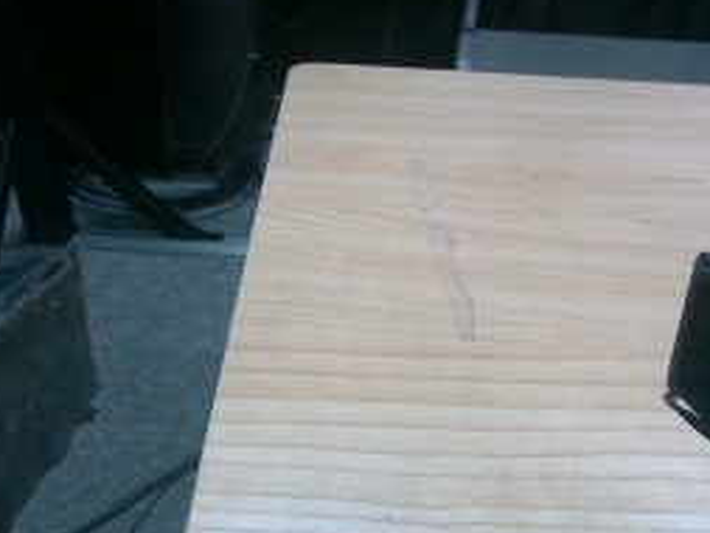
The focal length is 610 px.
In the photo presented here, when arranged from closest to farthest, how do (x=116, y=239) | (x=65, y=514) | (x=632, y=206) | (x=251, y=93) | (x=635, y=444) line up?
1. (x=635, y=444)
2. (x=632, y=206)
3. (x=65, y=514)
4. (x=116, y=239)
5. (x=251, y=93)

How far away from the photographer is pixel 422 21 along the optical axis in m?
1.661

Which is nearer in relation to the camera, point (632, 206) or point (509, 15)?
point (632, 206)

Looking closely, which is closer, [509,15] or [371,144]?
[371,144]

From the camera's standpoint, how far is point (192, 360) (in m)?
1.140

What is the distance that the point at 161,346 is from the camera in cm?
116.7

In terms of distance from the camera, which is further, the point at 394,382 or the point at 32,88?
the point at 32,88

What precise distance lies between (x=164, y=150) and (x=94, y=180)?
0.200 metres

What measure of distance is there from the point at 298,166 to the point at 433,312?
0.435 feet

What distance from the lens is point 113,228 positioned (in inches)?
56.66

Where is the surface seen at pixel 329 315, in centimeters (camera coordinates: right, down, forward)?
(-0.9, 1.7, 21.8)

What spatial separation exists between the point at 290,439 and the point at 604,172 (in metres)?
0.251

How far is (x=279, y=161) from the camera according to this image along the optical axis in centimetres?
32.4

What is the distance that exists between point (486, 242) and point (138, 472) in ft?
2.749

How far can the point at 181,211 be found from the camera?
1.546 metres

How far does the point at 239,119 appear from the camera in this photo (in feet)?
5.206

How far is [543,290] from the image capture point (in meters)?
0.241

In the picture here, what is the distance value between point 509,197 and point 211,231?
1.257m

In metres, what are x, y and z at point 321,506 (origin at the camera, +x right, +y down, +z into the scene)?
(-0.009, 0.060, 0.154)

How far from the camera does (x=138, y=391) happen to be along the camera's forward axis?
3.506 ft

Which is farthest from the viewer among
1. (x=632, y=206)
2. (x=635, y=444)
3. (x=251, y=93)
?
(x=251, y=93)

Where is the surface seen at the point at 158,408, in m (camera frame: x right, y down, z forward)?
(-0.340, 0.244, 1.040)

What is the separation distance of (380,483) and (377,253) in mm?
112
